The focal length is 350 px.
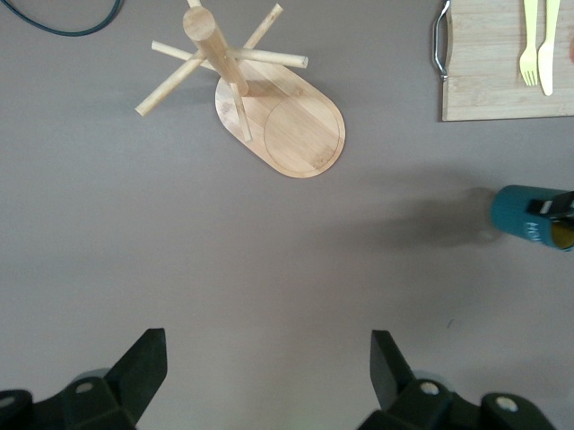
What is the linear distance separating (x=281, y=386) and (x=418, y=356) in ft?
0.85

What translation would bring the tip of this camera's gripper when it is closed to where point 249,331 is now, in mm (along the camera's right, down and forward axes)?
(-61, 140, 456)

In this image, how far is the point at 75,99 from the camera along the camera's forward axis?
0.54m

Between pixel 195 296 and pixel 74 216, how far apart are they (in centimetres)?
24.0

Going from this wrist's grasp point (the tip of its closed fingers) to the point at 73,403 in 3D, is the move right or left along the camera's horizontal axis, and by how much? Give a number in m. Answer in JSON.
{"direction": "left", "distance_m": 0.051}

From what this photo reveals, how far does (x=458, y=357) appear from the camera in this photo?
643 millimetres

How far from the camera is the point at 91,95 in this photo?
53.7 centimetres

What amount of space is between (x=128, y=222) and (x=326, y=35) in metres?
0.44

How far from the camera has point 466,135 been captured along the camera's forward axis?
1.861 ft

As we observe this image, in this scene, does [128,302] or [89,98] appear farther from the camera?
[128,302]

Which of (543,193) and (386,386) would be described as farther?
(543,193)

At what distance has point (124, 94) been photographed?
1.766ft

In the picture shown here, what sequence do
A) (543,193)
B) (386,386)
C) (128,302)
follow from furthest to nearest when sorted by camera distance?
(128,302) → (543,193) → (386,386)

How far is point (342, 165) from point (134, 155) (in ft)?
1.10

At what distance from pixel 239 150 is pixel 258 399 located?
0.46 metres

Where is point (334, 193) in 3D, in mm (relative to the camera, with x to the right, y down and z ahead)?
(75, -42, 578)

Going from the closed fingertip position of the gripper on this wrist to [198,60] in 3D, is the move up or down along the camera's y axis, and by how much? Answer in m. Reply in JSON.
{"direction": "up", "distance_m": 0.207}

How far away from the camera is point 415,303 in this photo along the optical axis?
620 mm

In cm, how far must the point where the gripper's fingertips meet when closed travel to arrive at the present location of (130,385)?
6.4

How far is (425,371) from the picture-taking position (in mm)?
646

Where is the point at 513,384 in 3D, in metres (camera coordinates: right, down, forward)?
(0.426, 0.317, 0.657)

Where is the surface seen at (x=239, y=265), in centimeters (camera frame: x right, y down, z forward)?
(-8.5, 8.0, 59.6)

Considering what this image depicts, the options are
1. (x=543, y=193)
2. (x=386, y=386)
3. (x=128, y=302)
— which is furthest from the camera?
(x=128, y=302)

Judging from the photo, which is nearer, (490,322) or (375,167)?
(375,167)

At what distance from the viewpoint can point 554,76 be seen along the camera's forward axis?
0.54 meters

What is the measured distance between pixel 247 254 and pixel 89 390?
19.29 inches

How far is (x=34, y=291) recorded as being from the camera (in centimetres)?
59.3
